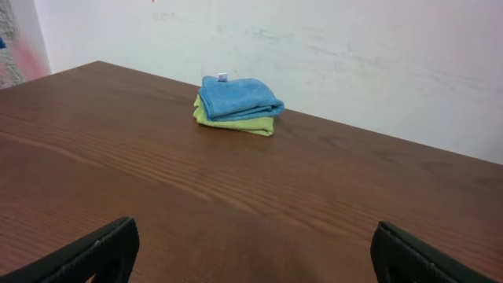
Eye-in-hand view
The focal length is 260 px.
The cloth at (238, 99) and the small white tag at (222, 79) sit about 0.079 meters from each other.
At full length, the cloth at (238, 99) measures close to 0.158 meters.
